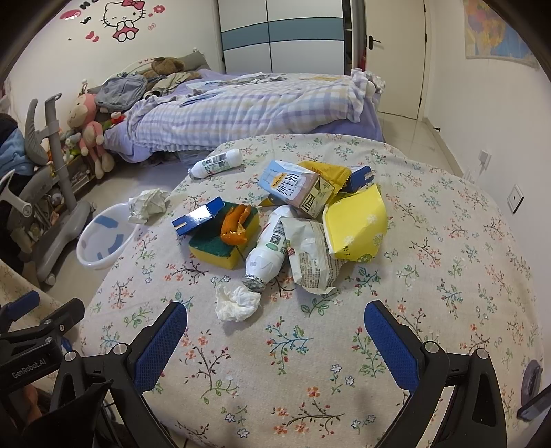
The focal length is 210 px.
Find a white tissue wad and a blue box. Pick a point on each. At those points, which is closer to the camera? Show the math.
White tissue wad: pixel (238, 304), depth ≈ 20.2 cm
Blue box: pixel (203, 213), depth ≈ 23.7 cm
Comparison: 20.2 < 23.7
Closer to the camera: white tissue wad
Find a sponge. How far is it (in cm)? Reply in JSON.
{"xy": [207, 246], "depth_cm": 23.8}
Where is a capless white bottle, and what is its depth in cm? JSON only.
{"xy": [230, 159], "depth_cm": 38.6}
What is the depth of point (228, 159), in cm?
38.6
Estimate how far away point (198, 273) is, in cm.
24.9
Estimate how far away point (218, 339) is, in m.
0.19
